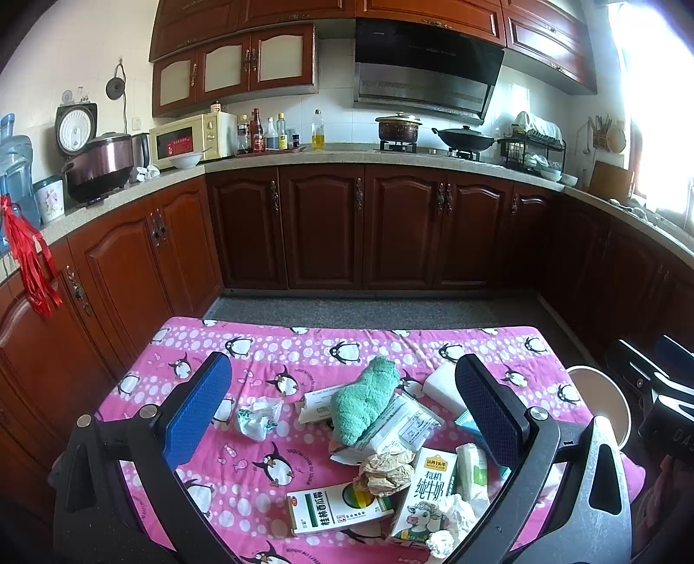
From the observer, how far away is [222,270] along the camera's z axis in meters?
1.40

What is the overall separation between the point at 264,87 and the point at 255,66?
15.6 centimetres

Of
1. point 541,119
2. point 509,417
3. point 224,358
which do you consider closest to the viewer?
point 509,417

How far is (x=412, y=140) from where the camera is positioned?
4.140 ft

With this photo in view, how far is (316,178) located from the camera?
116.0cm

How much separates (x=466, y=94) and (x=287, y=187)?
1.29 m

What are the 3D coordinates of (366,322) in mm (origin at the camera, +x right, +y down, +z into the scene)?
(116, 192, 1349)

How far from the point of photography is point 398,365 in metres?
0.42

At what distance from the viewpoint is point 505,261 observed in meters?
1.35

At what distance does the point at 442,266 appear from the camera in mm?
1384

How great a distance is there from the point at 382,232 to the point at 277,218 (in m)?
0.52

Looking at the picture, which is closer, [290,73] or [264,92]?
[290,73]

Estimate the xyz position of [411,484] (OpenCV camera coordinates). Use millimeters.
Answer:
(70, 205, 212)

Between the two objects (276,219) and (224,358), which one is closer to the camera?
(224,358)

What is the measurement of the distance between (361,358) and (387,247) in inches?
38.29

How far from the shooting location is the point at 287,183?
117.1 centimetres

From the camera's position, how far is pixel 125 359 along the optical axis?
2.105 ft

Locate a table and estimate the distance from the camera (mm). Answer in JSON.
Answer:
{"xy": [303, 347], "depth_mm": 453}

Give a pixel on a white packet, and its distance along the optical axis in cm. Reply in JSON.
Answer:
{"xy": [401, 427], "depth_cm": 27.9}
